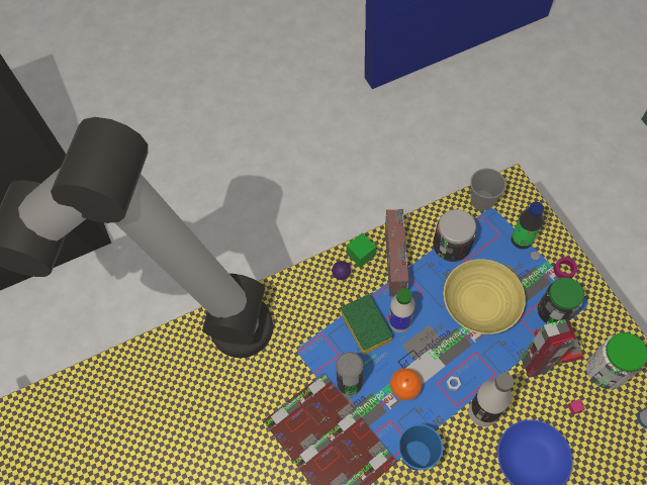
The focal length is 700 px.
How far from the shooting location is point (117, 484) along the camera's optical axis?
54.73 inches

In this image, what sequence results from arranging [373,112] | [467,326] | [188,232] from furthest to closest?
1. [373,112]
2. [467,326]
3. [188,232]

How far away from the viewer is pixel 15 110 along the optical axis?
179.9 cm

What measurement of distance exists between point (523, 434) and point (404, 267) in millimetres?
410

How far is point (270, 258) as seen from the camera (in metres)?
2.440

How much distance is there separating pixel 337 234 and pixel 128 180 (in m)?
1.526

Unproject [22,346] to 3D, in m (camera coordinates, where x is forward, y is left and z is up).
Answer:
(2.329, 1.000, -0.345)

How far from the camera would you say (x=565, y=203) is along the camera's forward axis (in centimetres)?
249.1

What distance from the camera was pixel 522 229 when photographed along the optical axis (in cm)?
151.9

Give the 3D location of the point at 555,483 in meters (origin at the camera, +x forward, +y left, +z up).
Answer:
(1.342, -0.445, -0.462)

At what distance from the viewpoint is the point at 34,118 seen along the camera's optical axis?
6.545 ft

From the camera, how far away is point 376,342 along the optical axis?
146.5cm

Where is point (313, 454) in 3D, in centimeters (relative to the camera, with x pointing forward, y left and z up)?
(139.0, 1.9, -42.0)

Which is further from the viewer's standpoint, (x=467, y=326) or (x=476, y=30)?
(x=476, y=30)

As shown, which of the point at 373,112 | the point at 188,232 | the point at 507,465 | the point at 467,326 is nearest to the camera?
the point at 188,232

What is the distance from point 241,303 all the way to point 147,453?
368 mm

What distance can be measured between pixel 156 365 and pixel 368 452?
1.591 feet

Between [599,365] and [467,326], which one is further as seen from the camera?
[467,326]

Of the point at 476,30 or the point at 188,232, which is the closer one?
the point at 188,232

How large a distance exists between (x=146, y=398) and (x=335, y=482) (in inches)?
16.95

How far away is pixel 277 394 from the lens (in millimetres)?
1459

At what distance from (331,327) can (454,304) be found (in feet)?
0.892

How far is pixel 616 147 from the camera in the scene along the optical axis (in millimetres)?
2589
